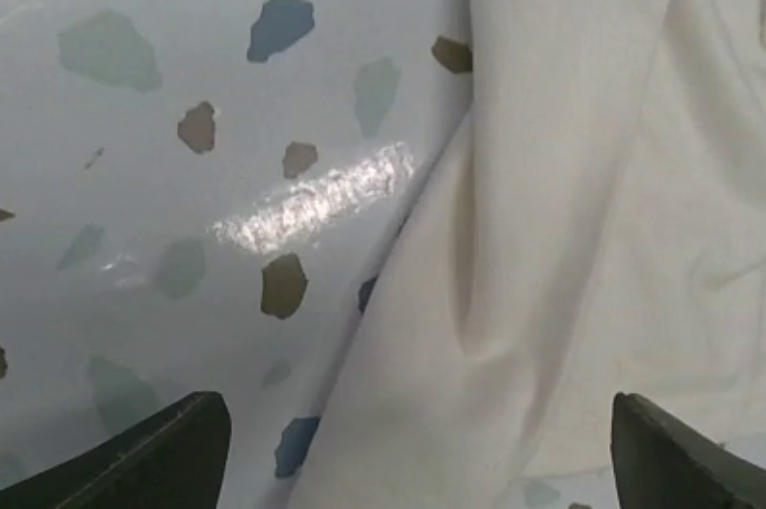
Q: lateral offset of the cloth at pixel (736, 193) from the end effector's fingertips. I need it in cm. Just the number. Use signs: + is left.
-11.0
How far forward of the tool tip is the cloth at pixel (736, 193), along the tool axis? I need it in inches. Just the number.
5.0
